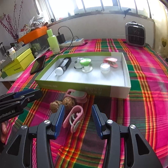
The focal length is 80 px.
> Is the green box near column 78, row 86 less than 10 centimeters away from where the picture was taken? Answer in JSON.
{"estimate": false}
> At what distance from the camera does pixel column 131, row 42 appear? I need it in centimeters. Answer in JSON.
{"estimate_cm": 32.5}
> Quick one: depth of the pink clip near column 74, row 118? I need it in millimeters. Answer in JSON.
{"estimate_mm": 129}
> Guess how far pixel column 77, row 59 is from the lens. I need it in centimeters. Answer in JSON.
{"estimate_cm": 24.9}
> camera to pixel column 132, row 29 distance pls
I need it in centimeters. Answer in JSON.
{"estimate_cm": 27.7}
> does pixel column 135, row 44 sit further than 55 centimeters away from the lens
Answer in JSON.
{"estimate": false}
